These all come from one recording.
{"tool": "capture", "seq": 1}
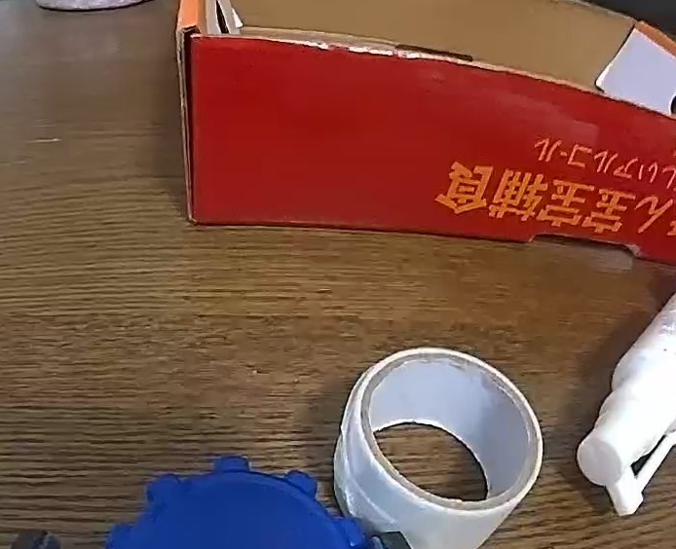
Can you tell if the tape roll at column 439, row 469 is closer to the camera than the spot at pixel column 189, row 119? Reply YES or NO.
YES

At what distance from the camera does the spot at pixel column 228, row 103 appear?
17.6 centimetres

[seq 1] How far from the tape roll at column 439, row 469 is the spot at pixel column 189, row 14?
15.1 centimetres

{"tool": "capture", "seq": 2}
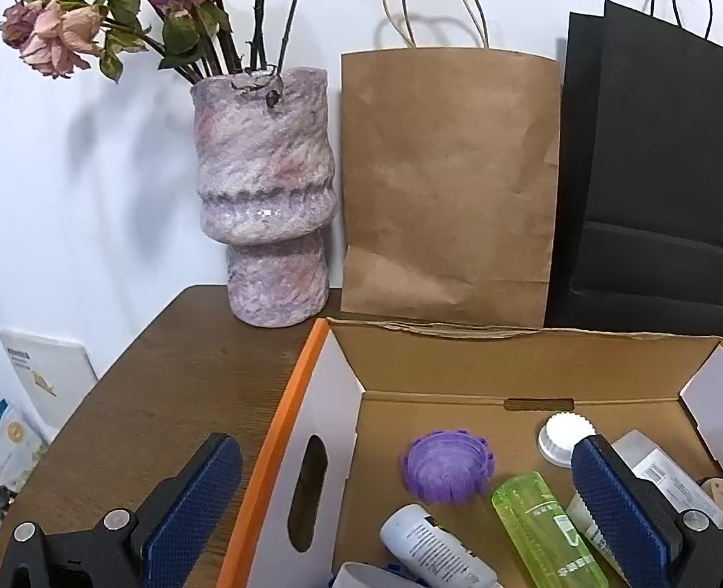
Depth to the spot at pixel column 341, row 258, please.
42.2 centimetres

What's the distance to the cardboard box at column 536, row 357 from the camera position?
25.1 centimetres

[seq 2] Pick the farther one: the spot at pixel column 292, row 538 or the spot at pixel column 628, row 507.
the spot at pixel column 292, row 538

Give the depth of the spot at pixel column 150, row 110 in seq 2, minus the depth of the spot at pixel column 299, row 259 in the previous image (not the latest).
20.4 centimetres

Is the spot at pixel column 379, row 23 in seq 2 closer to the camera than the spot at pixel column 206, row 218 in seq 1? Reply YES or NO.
NO

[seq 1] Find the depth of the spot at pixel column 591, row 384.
18.1 centimetres

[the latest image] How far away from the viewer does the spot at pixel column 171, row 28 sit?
25.0 centimetres

